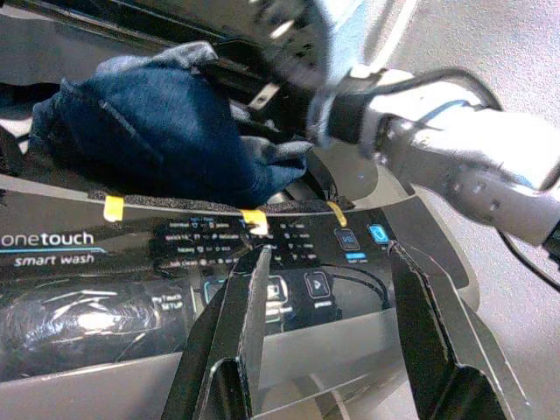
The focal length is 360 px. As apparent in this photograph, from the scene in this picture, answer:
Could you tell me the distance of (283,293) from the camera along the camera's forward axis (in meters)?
0.202

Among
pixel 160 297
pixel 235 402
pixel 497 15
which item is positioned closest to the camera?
pixel 235 402

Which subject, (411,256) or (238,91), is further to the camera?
(238,91)

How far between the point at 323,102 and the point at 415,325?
17.4 cm

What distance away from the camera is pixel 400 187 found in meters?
0.364

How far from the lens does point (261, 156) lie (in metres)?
0.306

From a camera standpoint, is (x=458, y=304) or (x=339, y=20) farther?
(x=339, y=20)

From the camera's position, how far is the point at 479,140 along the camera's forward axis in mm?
183

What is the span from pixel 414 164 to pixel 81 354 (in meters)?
0.190

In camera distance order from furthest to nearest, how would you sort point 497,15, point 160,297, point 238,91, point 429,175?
point 497,15 → point 238,91 → point 429,175 → point 160,297

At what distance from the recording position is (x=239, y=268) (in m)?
0.093

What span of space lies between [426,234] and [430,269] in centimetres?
26.0

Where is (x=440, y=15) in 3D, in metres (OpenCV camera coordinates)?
(0.311, -0.379, 0.693)

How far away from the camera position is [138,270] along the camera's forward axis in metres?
0.168

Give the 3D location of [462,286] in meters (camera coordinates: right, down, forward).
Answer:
(0.160, 0.069, 0.313)

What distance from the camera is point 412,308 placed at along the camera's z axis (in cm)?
8.7

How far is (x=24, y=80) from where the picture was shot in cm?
35.0

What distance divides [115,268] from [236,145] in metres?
0.138

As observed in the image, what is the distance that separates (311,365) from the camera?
200mm

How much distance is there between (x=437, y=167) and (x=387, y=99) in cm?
5.0

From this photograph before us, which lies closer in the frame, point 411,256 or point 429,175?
point 411,256

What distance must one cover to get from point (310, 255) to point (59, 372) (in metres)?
0.146

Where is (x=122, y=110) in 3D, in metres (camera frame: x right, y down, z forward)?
(-0.113, -0.069, 0.250)
